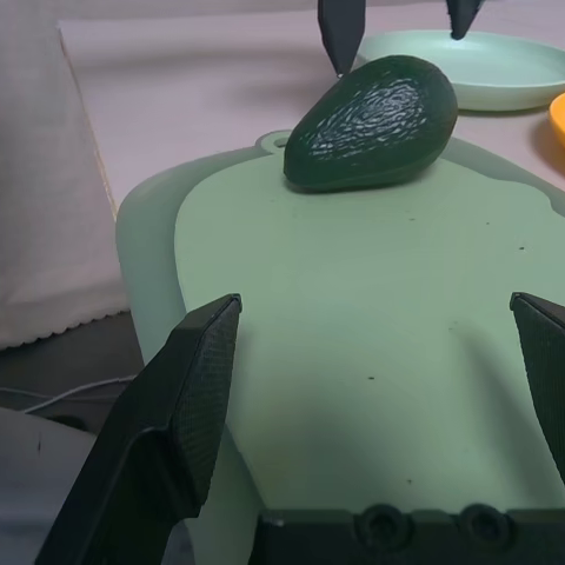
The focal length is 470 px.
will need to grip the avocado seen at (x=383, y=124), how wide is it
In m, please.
0.060
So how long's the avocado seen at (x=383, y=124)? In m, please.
0.087
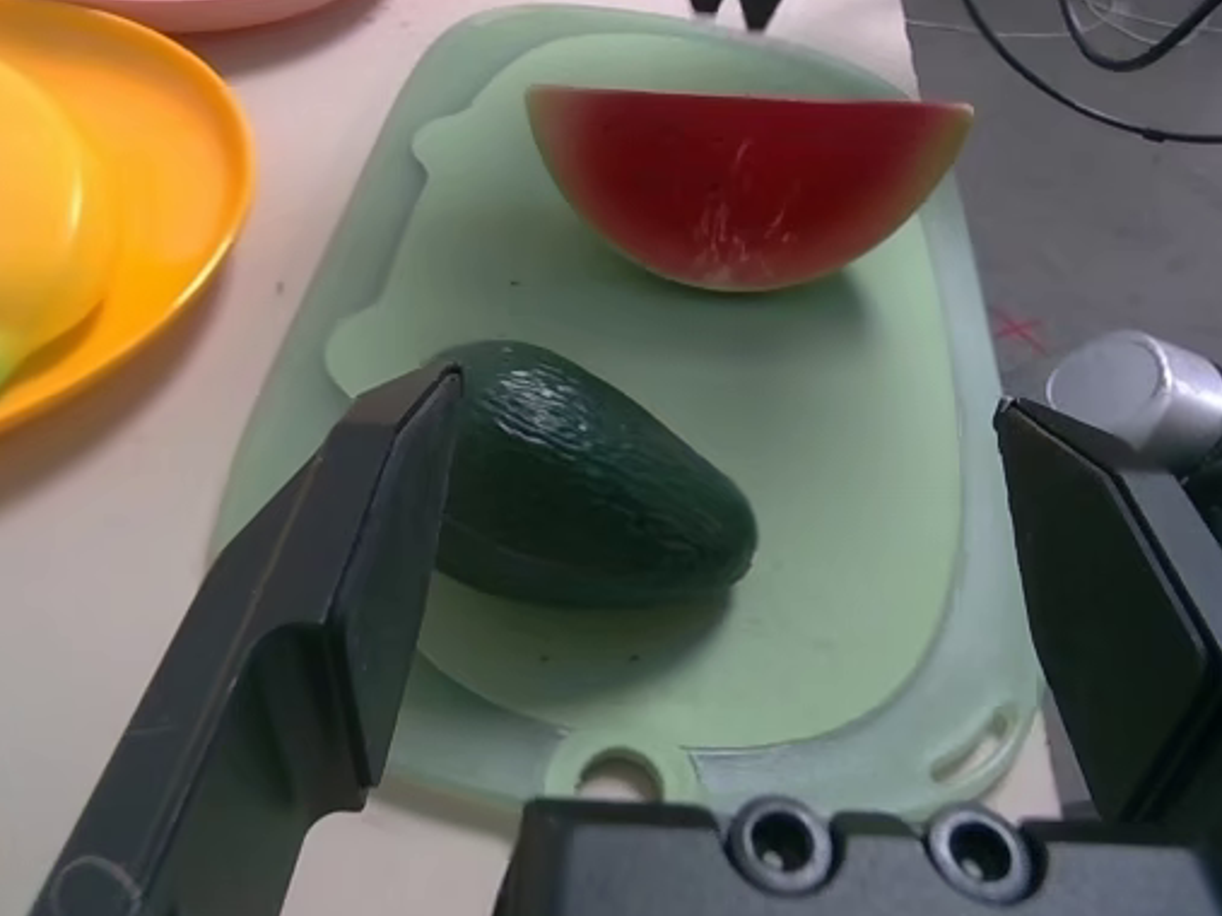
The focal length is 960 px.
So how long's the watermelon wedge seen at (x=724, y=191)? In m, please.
0.112
